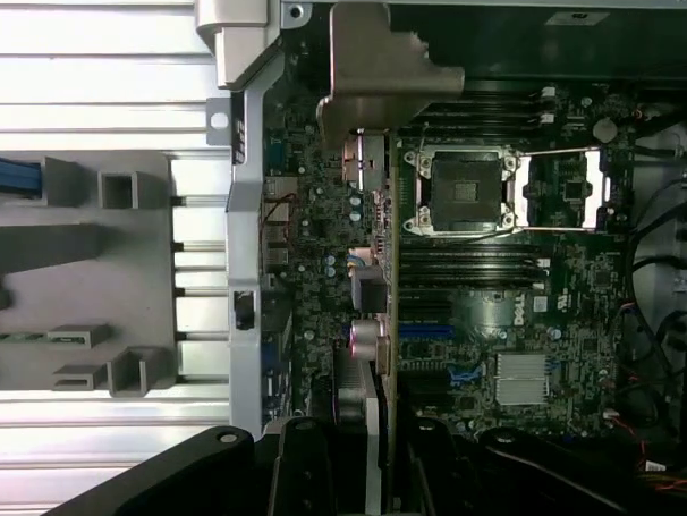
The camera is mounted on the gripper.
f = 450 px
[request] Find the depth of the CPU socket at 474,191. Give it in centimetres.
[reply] about 36.9cm
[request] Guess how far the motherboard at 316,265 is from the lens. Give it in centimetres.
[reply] about 37.3cm
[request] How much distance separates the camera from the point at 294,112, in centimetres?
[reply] about 36.1cm
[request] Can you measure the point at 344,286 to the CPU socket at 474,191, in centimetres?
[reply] about 13.3cm
